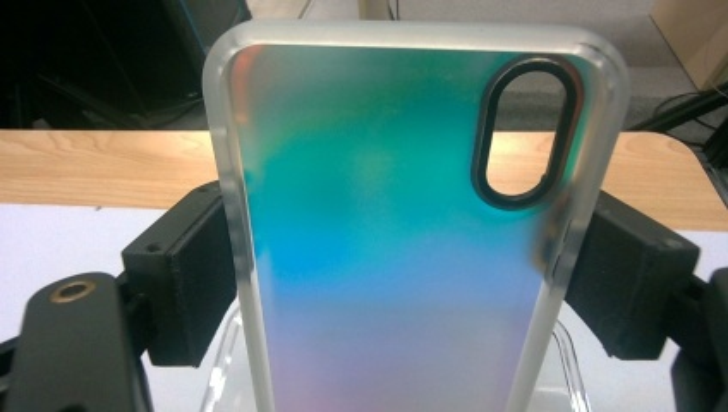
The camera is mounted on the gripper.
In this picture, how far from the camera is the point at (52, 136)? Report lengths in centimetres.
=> 35 cm
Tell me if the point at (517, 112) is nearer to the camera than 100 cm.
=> no
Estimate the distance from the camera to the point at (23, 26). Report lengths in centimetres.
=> 105 cm
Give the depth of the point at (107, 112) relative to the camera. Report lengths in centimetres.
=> 125 cm
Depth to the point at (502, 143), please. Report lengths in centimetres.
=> 28 cm
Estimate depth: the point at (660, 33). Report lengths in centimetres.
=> 160 cm
